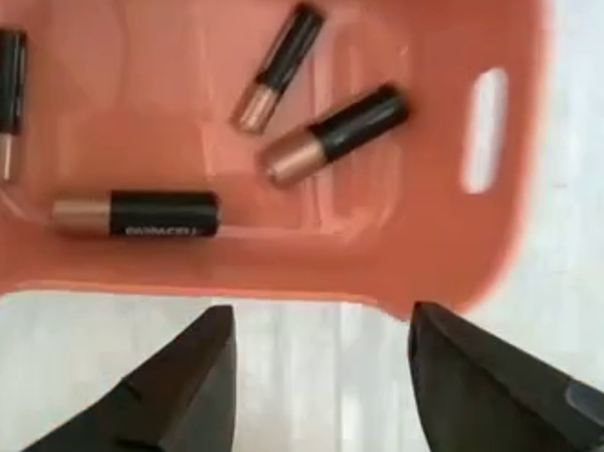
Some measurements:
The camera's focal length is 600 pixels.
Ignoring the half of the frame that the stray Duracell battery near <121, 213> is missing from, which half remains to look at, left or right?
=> left
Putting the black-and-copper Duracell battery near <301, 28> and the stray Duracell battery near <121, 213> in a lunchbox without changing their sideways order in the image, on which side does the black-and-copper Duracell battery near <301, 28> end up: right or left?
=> right
